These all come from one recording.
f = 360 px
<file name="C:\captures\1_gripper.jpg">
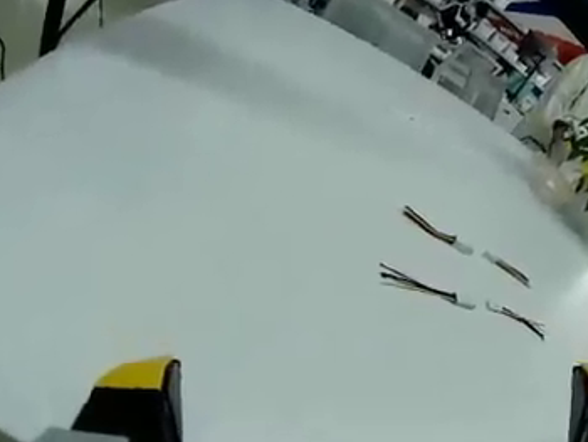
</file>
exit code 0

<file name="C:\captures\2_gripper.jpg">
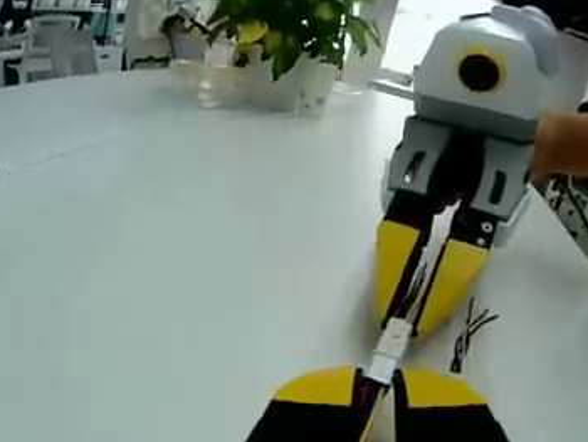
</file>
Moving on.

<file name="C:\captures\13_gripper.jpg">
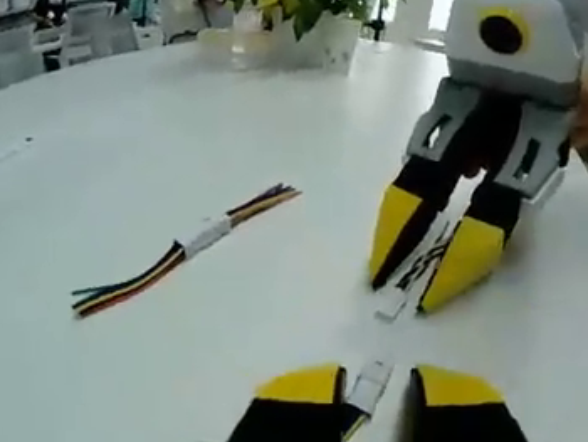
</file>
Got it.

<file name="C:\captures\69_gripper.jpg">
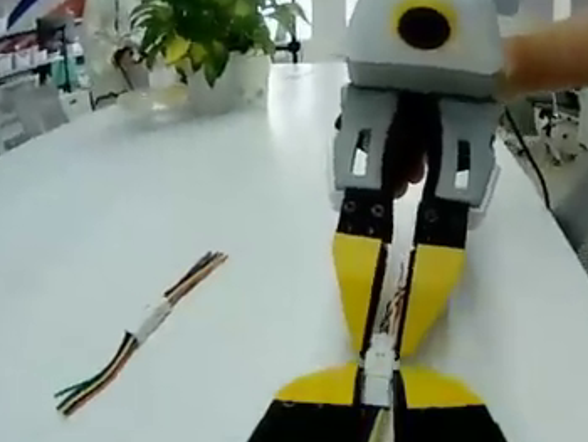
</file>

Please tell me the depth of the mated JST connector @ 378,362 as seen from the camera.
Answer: ~12.5 cm
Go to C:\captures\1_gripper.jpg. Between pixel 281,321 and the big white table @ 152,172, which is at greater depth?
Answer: The big white table @ 152,172
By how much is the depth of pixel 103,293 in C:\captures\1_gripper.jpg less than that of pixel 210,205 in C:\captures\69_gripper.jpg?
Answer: 17.0 cm
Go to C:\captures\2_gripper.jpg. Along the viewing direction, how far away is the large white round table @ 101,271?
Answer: ~18.7 cm
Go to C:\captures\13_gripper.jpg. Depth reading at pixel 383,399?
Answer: ~11.6 cm
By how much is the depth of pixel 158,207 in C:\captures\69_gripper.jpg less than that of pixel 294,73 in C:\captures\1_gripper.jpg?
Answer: 17.2 cm
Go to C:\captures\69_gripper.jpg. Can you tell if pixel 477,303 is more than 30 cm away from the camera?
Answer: No
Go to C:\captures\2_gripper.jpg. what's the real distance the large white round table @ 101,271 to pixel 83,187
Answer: ~12.6 cm
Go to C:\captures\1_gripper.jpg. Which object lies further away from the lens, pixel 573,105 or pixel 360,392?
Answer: Pixel 573,105
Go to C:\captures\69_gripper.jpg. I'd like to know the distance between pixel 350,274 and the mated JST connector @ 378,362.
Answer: ~3.7 cm
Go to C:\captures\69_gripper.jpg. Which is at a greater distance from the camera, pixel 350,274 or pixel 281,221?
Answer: Pixel 281,221
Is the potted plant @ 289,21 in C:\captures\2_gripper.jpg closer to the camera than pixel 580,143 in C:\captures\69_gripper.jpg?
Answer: Yes
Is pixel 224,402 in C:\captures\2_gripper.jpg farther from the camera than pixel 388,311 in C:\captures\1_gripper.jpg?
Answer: No
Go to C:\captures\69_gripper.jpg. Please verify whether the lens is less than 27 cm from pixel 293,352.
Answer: Yes
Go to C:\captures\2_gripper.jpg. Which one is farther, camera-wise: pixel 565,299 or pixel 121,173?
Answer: Pixel 121,173
